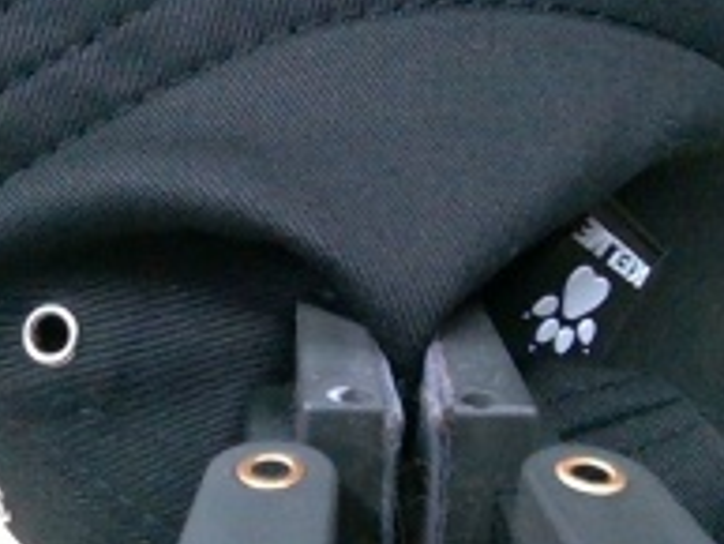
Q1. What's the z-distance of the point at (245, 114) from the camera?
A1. It's 90mm away.

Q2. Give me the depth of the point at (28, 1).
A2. About 88mm from the camera.

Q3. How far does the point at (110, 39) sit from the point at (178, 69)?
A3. ~8mm

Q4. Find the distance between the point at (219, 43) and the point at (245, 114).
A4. Roughly 9mm in a straight line.

